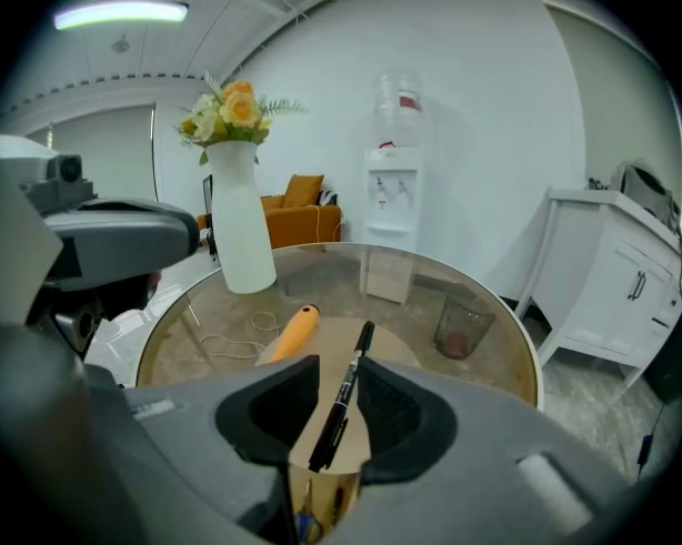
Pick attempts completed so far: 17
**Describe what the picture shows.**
A gripper is positioned around a black pen over a round glass table that also holds a white vase of flowers, an orange-handled object and a dark mesh cup, with a water dispenser, an orange sofa and a white cabinet in the room behind.

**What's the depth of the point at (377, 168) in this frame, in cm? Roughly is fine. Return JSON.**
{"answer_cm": 76}

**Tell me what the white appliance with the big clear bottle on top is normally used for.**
Dispensing drinking water

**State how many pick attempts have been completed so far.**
17 pick attempts have been completed so far.

